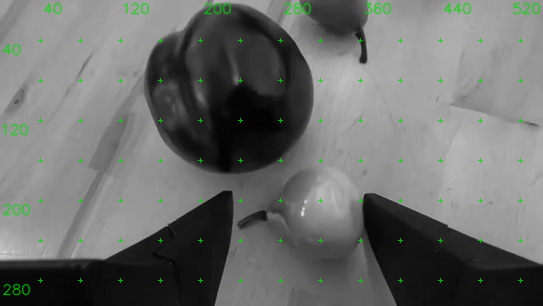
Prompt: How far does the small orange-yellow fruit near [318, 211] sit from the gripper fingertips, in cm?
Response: about 2.3 cm

